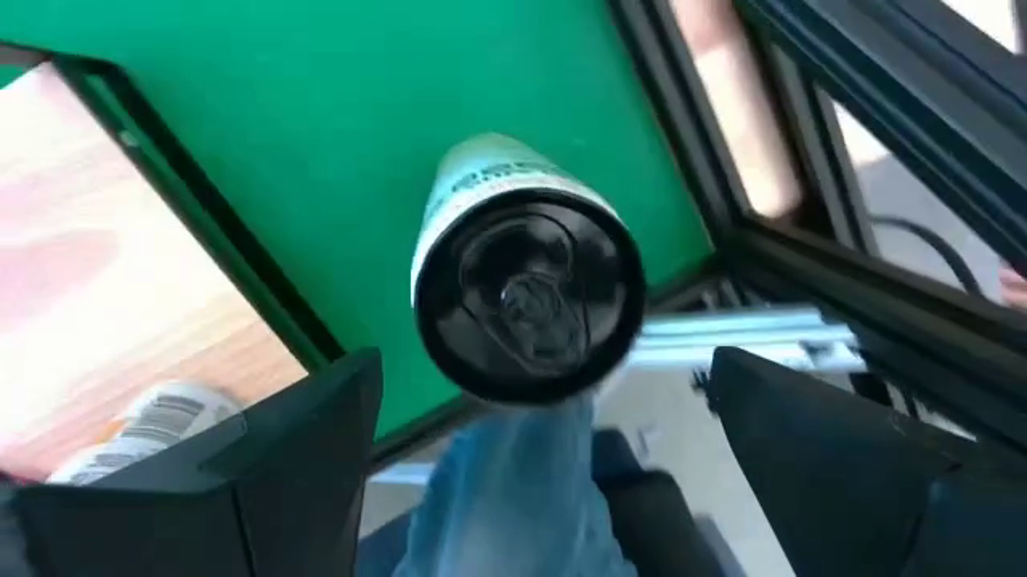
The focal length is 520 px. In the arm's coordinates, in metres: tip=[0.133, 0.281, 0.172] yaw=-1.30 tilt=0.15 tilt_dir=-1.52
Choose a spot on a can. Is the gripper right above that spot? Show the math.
Can: pixel (180, 407)
Going straight down, the gripper lands at: (485, 202)
Gap right in the image ~ -0.138 m
Gap up in the image ~ -0.074 m
Image right, in the arm's axes = (cos(yaw), sin(yaw)) = (cos(-1.30), sin(-1.30)) = (0.267, -0.964)
Image up, in the arm's axes = (-sin(yaw), cos(yaw)) = (0.964, 0.267)
Move = gap right * image right + gap up * image up = -0.138 * (0.267, -0.964) + (-0.074) * (0.964, 0.267) = (-0.108, 0.113) m
Target = tip + move = (0.133, 0.281) + (-0.108, 0.113) = (0.025, 0.394) m
Length of the move = sqrt((-0.108)**2 + 0.113**2) = 0.156 m
Lined up (within 0.02 m)? 0.156 >= 0.02, so no
